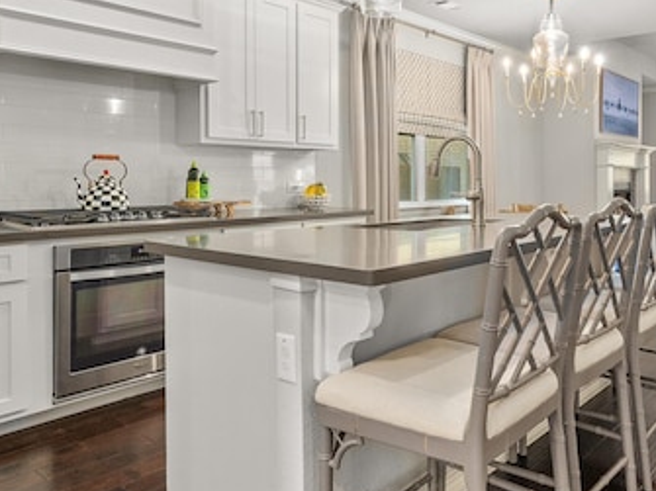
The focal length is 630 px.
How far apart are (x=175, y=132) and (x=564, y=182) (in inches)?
193

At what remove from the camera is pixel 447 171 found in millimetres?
6334

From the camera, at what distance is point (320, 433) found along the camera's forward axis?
1.71m

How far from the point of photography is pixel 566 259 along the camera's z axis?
1.53 meters

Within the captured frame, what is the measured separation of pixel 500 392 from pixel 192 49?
2906 millimetres

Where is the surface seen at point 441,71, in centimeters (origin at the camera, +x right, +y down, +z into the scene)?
(113, -172, 600)

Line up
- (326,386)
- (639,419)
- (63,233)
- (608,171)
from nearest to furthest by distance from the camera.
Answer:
(326,386) → (639,419) → (63,233) → (608,171)

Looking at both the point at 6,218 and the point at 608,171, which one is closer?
the point at 6,218

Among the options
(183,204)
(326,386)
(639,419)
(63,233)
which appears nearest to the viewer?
(326,386)

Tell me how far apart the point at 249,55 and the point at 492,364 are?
3.31 meters

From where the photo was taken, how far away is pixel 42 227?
3.04 m

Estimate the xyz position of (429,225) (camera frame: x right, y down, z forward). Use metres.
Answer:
(0.43, -0.08, 2.60)

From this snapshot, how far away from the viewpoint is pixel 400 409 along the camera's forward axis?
4.82ft

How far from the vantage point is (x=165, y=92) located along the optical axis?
13.5ft

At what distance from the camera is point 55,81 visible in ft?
12.0

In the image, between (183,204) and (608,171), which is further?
(608,171)

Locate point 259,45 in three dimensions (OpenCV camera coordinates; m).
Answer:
(-0.44, -1.33, 4.21)

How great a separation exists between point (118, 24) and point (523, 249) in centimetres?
247

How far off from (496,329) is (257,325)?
0.74m

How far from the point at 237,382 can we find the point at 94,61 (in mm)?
2107

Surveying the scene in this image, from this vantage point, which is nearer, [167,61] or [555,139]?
[167,61]

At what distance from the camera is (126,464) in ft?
8.84

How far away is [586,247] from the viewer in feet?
5.10
